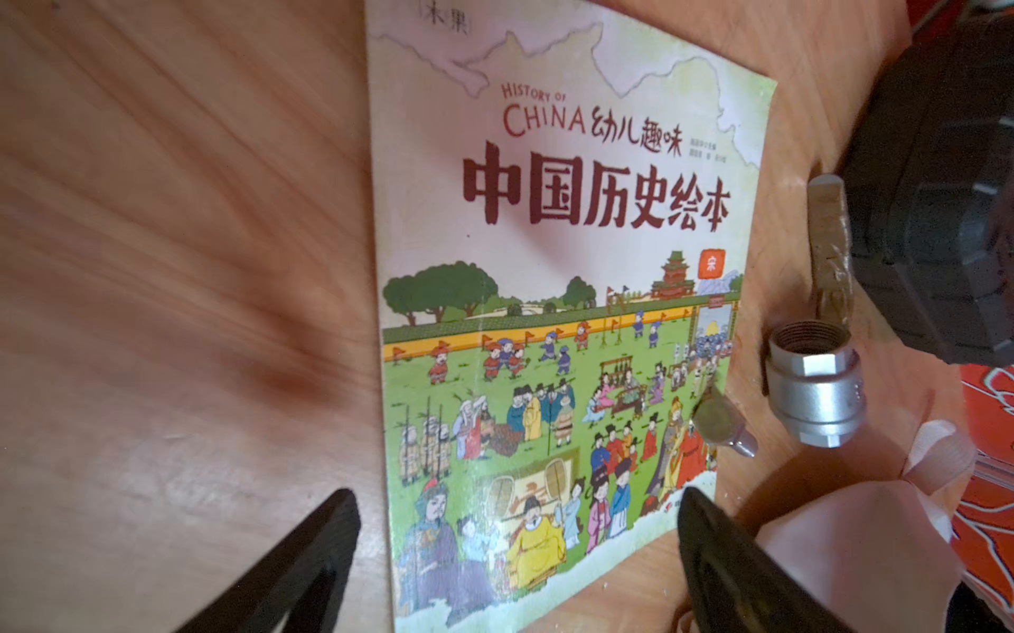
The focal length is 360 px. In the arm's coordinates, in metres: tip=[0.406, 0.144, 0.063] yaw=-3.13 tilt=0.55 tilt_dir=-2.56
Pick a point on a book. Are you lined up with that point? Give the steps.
Book: pixel (568, 139)
Going straight down, the gripper lands at: (459, 434)
Offset right in the image ~ 0.042 m
Offset up in the image ~ 0.099 m
Image right, in the arm's axes = (cos(yaw), sin(yaw)) = (cos(-3.13), sin(-3.13)) = (-1.000, -0.012)
Image up, in the arm's axes = (-sin(yaw), cos(yaw)) = (0.012, -1.000)
Move = offset right * image right + offset up * image up = 0.042 * (-1.000, -0.012) + 0.099 * (0.012, -1.000) = (-0.041, -0.100) m
Goal = tip + move = (0.406, 0.144) + (-0.041, -0.100) = (0.365, 0.044) m
Length of the move = sqrt((-0.041)**2 + (-0.100)**2) = 0.108 m
Lined up (within 0.02 m)? 0.108 >= 0.02, so no
